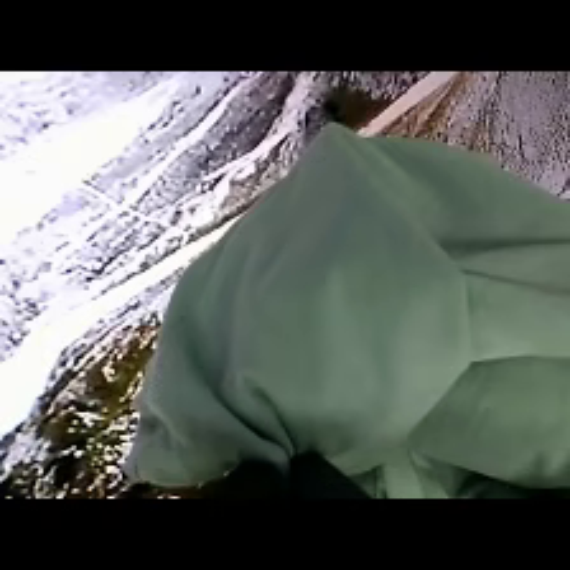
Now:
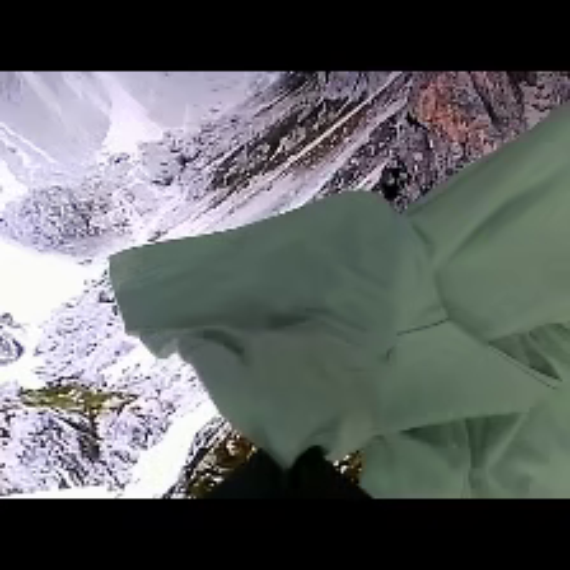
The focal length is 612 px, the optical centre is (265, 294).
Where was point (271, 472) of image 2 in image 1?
on the gripper
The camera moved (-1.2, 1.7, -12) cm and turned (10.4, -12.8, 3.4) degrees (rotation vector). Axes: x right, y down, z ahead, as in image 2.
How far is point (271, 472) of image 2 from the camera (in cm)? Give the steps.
In image 1: it moves with the camera, so can't triangulate
Depth ≈ 11.4 cm
